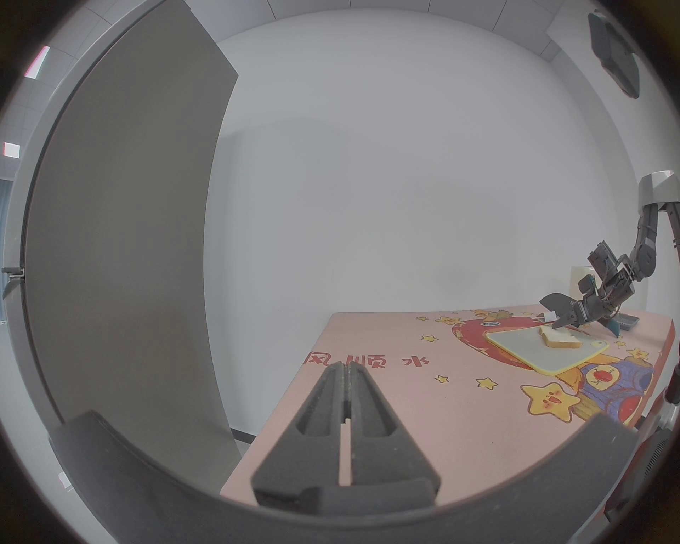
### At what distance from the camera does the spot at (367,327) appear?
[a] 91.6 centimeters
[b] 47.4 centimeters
[b]

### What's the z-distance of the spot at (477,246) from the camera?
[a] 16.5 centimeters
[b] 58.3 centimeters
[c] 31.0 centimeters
[b]

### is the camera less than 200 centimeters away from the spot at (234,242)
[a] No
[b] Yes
[b]

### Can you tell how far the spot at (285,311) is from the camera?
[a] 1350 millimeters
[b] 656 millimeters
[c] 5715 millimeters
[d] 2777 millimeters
[b]

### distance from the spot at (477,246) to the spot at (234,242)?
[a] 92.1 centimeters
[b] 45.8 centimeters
[a]

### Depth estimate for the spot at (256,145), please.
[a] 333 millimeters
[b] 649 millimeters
[b]

